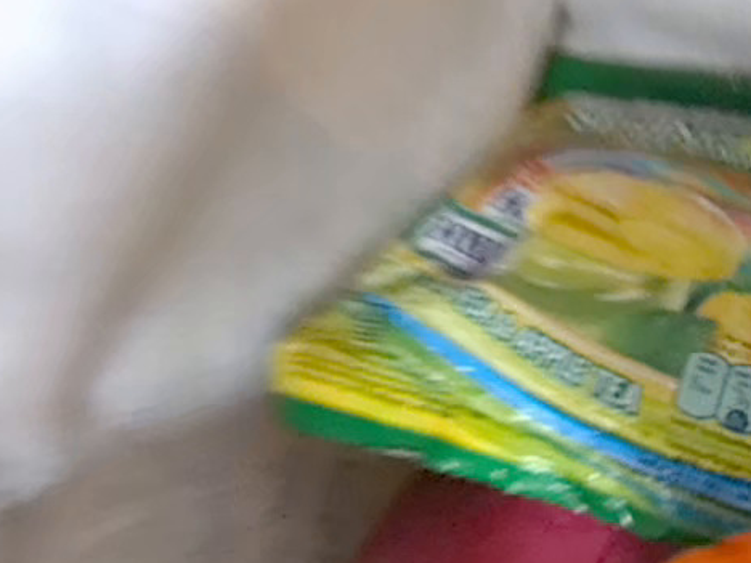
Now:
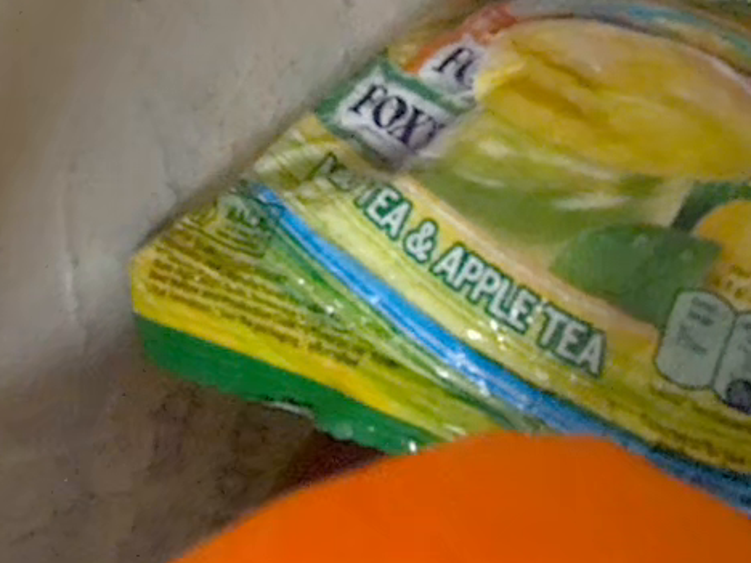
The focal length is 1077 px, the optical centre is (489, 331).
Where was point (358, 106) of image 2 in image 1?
[434, 234]
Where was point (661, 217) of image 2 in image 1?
[674, 304]
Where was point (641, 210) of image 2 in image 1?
[659, 300]
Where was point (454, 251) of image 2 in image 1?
[527, 331]
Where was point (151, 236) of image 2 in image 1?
[285, 330]
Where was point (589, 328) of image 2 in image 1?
[627, 380]
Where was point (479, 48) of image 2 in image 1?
[525, 191]
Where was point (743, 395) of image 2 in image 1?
[737, 420]
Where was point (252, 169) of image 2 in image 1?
[359, 281]
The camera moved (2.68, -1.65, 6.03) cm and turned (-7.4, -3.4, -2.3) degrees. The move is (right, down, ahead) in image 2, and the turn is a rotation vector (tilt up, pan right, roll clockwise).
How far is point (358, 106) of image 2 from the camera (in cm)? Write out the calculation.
Match in image 1: (434, 234)
Lens distortion: small, but non-square pixels can throw off triangulation
Depth ≈ 18.1 cm
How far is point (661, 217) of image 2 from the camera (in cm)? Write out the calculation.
Match in image 1: (674, 304)
Lens distortion: small
Without the rotation = (674, 304) rotated by (7.4, 3.4, 2.3) degrees = (747, 171)
Shift in x = 747 − 661 = 86 px
Pixels from centre = 747 − 489 = 258 px
Depth = (focal length × move right − pixels from centre × move ahead) / shift = (1077 × 2.68 − 258 × 6.03) / 86 = (2886.36 − 1555.74) / 86 = 1330.62 / 86 = 15.5 cm
